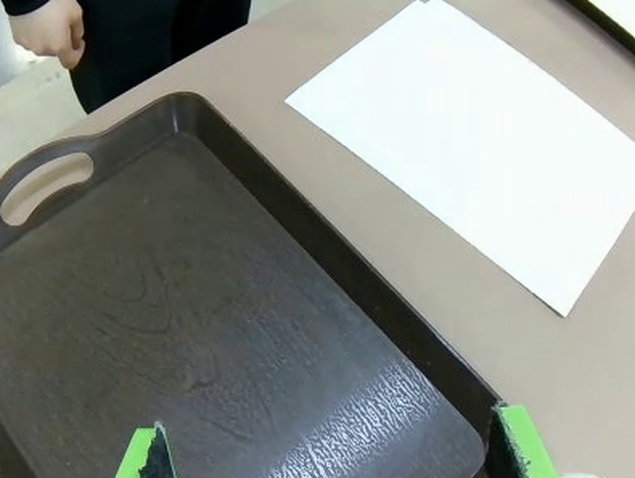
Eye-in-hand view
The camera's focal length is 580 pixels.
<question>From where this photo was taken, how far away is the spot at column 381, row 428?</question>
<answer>About 14.8 inches</answer>
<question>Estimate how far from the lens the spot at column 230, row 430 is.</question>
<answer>About 14.4 inches</answer>
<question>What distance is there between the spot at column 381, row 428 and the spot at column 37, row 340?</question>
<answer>About 9.8 inches</answer>
